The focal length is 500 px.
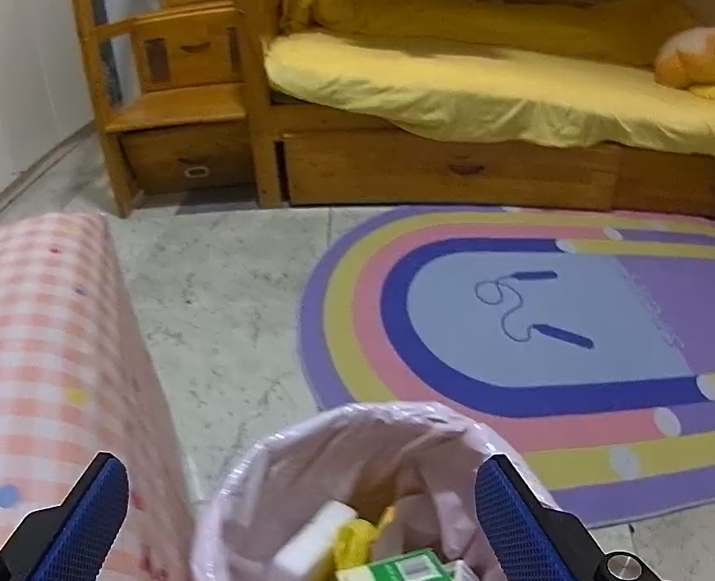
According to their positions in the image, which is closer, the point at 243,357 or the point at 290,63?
the point at 243,357

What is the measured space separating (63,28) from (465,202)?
191.8 cm

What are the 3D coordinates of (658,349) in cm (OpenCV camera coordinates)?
(59.9, 10.3, 86.3)

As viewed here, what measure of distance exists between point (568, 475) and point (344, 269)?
62.8cm

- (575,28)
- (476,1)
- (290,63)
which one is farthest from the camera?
(476,1)

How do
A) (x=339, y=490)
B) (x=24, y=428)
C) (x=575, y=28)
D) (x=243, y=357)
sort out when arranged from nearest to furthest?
(x=24, y=428) → (x=339, y=490) → (x=243, y=357) → (x=575, y=28)

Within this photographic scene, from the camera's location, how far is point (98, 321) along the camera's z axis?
354 mm

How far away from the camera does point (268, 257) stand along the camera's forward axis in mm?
1127

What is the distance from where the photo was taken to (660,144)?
3.886 ft

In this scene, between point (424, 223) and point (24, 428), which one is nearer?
point (24, 428)

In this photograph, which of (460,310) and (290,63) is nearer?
(460,310)

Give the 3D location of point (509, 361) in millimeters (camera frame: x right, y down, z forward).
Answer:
(268, 119, 849)

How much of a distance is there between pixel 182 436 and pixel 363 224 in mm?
708

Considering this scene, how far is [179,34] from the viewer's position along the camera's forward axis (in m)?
1.354

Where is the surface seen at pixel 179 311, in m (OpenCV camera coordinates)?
(-0.358, 0.040, 0.973)

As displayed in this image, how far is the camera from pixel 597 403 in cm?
76.3

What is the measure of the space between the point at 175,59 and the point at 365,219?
814mm

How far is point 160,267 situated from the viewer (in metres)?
1.117

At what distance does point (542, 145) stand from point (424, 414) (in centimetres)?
103.8

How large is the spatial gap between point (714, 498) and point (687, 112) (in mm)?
1117

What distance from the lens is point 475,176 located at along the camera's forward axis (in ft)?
4.171

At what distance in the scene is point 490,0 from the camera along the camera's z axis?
2162mm

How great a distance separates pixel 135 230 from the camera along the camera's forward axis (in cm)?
127.4
